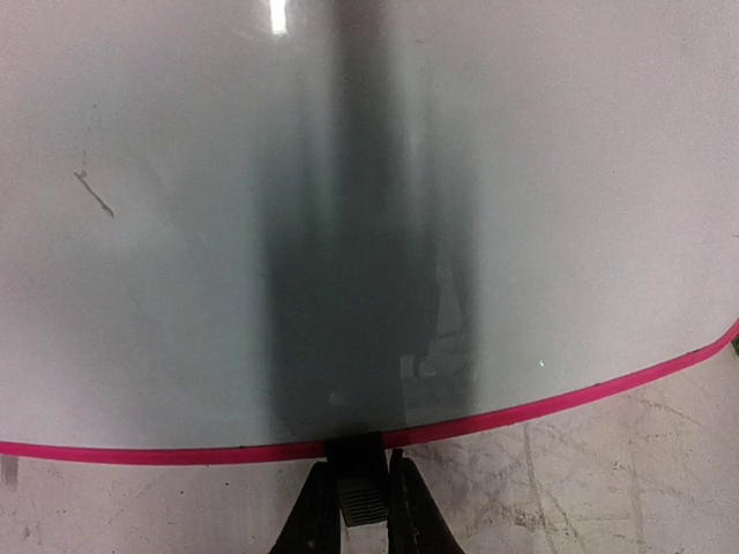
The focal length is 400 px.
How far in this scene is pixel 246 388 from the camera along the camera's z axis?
0.123 m

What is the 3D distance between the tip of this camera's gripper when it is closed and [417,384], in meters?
0.040

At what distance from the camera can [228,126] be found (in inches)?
3.72

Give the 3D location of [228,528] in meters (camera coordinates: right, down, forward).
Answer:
(-0.045, 0.084, 0.111)

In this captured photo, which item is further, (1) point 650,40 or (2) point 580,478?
(2) point 580,478

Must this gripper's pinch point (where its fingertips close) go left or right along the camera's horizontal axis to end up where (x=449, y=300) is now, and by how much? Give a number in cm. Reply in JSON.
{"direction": "right", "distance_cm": 2.5}

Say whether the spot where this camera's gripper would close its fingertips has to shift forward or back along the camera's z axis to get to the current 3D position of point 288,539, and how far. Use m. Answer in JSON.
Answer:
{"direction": "back", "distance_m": 0.033}

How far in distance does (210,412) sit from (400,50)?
0.126m

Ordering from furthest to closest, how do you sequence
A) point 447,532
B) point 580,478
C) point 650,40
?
1. point 580,478
2. point 650,40
3. point 447,532

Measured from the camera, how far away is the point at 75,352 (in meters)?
0.114

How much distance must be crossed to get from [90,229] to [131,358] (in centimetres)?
4.4

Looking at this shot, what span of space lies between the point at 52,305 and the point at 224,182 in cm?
7.7

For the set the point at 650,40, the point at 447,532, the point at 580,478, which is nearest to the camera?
the point at 447,532

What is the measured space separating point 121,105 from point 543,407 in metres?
0.166

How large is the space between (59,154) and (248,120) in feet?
0.199

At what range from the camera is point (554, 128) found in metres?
0.101

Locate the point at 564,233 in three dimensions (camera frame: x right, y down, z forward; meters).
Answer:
(0.064, -0.014, 0.114)

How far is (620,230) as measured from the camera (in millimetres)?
115

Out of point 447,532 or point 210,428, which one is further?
point 210,428

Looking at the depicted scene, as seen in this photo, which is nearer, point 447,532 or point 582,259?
point 447,532

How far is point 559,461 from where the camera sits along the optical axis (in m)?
0.117

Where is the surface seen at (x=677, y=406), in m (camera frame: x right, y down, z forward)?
(0.128, 0.052, 0.121)

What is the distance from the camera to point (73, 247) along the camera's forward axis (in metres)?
0.102

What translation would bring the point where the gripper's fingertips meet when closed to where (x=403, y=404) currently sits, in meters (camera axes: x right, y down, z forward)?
(0.012, -0.009, 0.034)

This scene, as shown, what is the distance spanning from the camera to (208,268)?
0.354 feet

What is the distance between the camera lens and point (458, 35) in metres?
0.090
